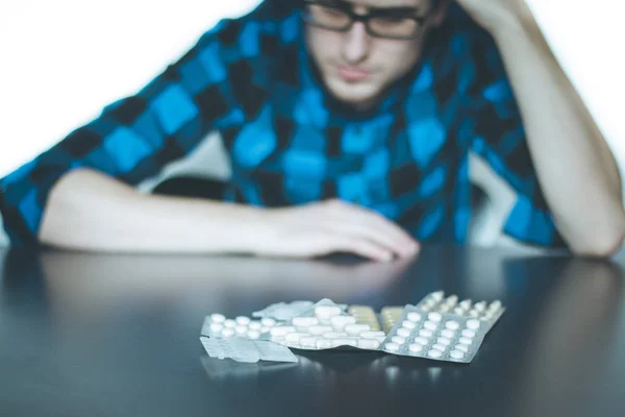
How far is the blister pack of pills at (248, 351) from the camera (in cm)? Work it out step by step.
Edges: (202, 346), (296, 357)
Actual size ~ 6.6 cm
Size in the image = sqrt((296 - 202)**2 + (357 - 346)**2) = 95 px
Focal length ~ 700 px
Distance = focal length * actual size / size in the image = 700 * 6.6 / 95 = 48.6 cm
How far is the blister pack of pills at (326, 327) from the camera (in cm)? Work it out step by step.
Edges: (269, 332), (384, 332)
Actual size ~ 8.8 cm
Size in the image = 384 - 269 = 115 px
Distance = focal length * actual size / size in the image = 700 * 8.8 / 115 = 53.6 cm
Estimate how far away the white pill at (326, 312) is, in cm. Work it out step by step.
Edges: (314, 312), (342, 312)
Actual size ~ 2.4 cm
Size in the image = 342 - 314 = 28 px
Distance = focal length * actual size / size in the image = 700 * 2.4 / 28 = 60.0 cm
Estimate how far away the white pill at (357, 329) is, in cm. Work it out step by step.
Edges: (343, 329), (370, 328)
Actual size ~ 2.1 cm
Size in the image = sqrt((370 - 343)**2 + (329 - 328)**2) = 27 px
Distance = focal length * actual size / size in the image = 700 * 2.1 / 27 = 54.4 cm
